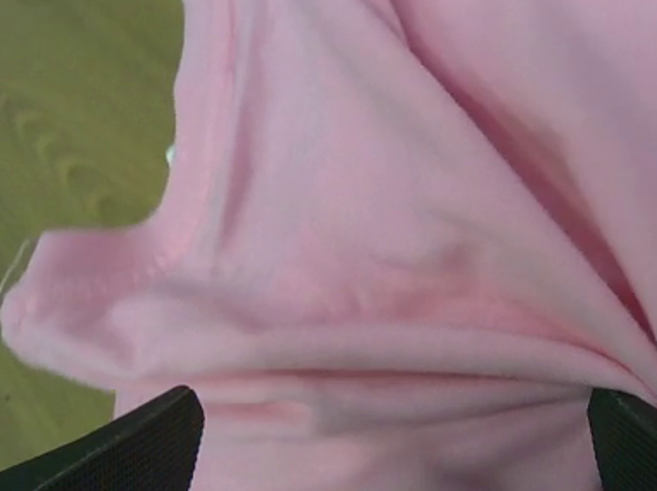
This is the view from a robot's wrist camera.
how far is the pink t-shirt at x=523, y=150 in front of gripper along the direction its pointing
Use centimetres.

approx. 5.3 cm

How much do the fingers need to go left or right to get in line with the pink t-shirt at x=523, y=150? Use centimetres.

right 3.2 cm

